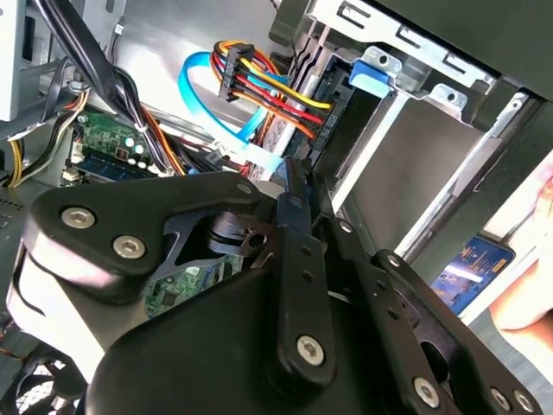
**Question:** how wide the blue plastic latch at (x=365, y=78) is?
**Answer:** roughly 1.0 centimetres

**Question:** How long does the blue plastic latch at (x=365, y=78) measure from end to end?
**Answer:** roughly 1.7 centimetres

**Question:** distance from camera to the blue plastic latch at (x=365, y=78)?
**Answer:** roughly 14.0 centimetres

